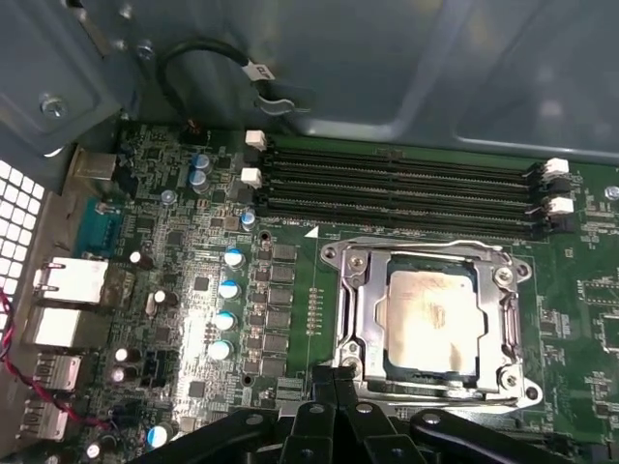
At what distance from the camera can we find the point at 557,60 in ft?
0.47

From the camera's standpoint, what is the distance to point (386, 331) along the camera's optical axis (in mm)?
169

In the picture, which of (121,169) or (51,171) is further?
(121,169)

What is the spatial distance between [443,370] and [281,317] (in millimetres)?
73

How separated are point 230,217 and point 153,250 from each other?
4.0cm

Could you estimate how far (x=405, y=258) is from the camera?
18.3 centimetres

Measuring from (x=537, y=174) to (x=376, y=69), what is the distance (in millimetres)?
98

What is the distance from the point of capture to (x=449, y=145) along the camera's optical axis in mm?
201

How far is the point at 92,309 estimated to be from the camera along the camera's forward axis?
154mm

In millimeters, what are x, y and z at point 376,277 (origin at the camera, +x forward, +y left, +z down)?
(176, -32, 19)

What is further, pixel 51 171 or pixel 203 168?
pixel 203 168

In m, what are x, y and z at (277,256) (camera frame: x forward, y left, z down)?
(0.176, 0.014, 0.009)

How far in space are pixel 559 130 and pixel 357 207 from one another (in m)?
0.10

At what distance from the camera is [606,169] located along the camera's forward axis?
0.667 ft

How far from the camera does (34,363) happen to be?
0.491ft

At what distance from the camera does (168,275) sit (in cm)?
17.9

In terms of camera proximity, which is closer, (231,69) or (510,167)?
(231,69)
